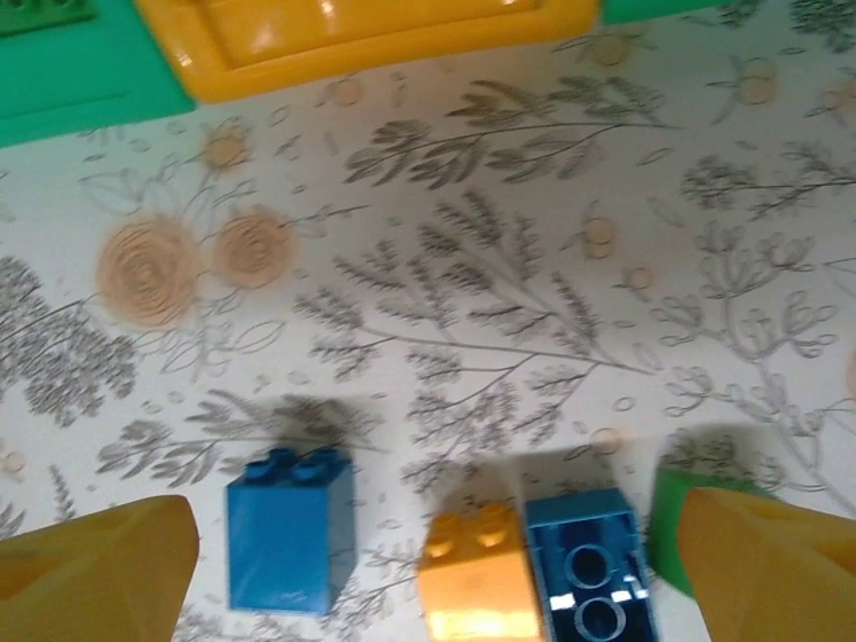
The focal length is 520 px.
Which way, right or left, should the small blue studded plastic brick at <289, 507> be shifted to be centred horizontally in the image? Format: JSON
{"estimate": "right"}
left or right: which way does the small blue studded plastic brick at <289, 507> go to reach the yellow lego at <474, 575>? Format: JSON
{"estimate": "right"}
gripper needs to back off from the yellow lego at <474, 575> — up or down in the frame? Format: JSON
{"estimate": "up"}
